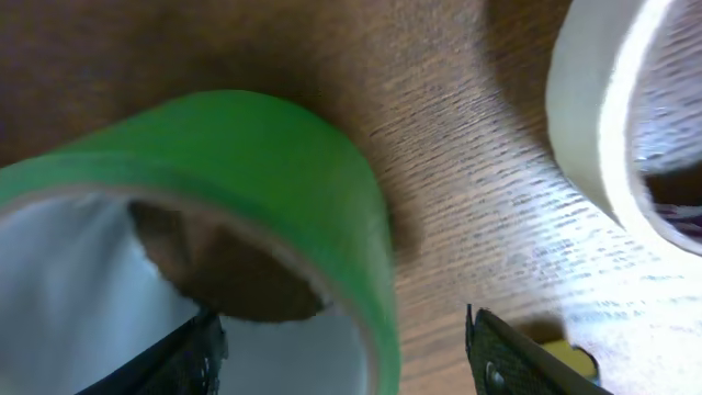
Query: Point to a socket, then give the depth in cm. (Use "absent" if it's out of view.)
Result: absent
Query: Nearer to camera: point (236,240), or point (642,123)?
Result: point (642,123)
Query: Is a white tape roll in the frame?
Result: Yes.
